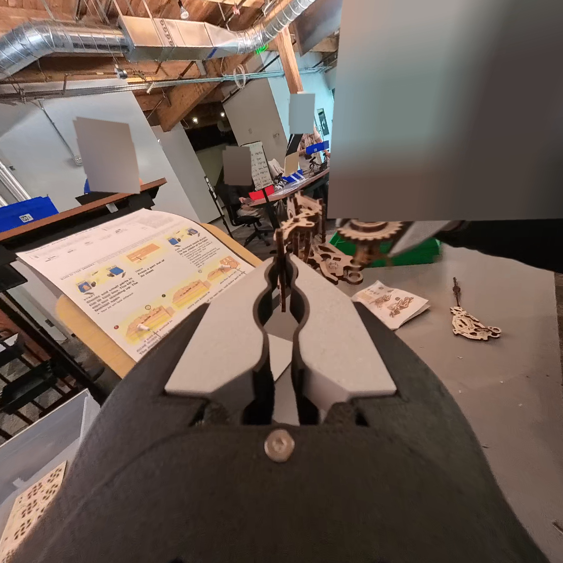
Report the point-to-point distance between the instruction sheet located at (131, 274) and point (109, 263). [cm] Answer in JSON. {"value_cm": 4.8}
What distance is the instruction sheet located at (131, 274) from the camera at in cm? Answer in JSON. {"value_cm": 43.3}
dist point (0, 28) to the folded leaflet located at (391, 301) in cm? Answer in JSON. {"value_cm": 475.6}
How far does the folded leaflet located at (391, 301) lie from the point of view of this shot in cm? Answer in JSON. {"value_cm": 54.6}
